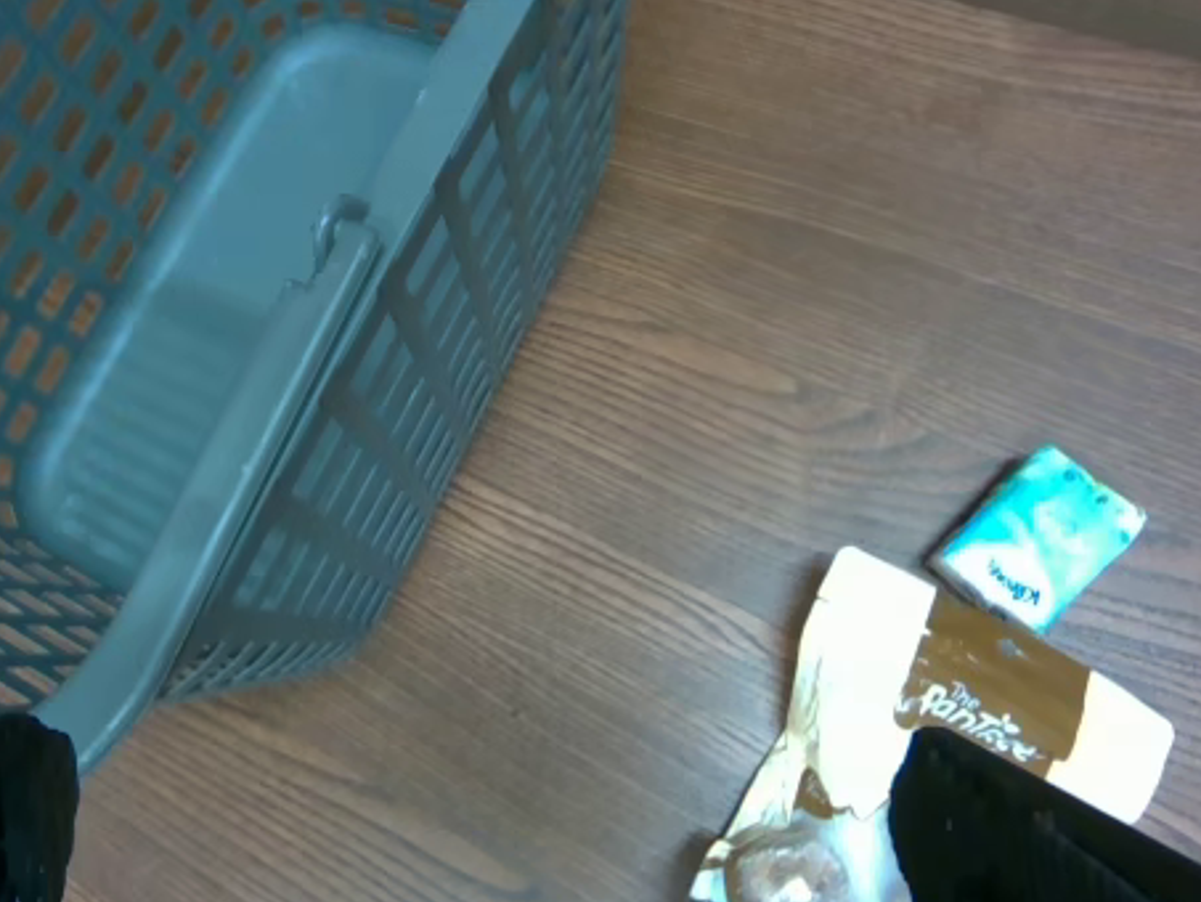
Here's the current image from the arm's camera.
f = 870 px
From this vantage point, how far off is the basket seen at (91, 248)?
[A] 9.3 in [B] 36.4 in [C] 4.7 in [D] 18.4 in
D
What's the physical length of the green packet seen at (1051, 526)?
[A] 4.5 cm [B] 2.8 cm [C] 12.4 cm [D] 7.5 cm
D
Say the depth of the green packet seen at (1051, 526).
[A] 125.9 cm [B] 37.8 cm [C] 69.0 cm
B
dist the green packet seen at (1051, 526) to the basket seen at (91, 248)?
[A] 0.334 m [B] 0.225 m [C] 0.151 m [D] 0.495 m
D
